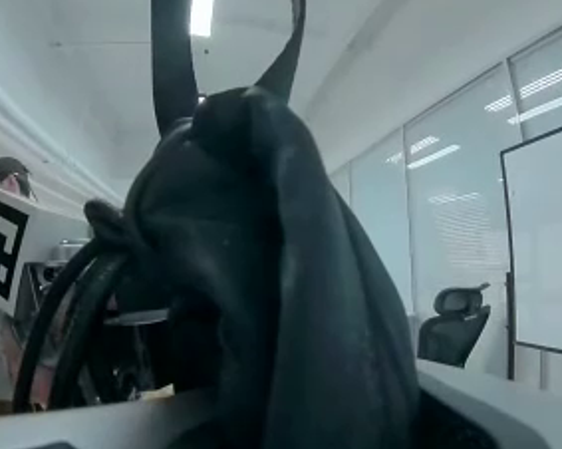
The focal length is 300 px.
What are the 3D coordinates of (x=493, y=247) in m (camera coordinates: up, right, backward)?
(-0.152, 1.276, -1.514)

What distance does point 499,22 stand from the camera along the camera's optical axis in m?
1.336

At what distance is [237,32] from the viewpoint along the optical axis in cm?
296.9

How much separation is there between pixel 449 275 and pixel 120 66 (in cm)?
406.4

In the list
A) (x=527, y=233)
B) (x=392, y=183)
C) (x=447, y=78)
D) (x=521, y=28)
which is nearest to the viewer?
(x=527, y=233)

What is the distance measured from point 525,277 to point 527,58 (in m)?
1.298

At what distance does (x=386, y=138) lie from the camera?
271.1 cm

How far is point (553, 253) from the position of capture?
2.872 ft

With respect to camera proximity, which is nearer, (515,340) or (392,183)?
(515,340)

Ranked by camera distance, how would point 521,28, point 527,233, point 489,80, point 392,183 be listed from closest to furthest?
point 527,233, point 521,28, point 489,80, point 392,183

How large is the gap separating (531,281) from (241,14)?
3.284 m

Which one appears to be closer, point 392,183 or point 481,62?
point 481,62

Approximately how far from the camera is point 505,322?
4.582ft

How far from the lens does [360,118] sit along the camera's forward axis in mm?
3195

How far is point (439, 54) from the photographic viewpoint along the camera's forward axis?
1.915 metres

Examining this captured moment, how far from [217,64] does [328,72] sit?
1.391 metres

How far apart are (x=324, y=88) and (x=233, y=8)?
1.752m

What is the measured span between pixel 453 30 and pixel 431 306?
216.6 centimetres

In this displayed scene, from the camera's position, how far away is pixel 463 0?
63.21 inches

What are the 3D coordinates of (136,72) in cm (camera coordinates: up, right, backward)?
(177.8, -181.6, -337.8)

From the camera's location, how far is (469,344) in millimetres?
1430

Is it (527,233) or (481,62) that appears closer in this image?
(527,233)

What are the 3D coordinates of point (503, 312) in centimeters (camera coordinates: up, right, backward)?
(-55.2, 128.8, -141.8)
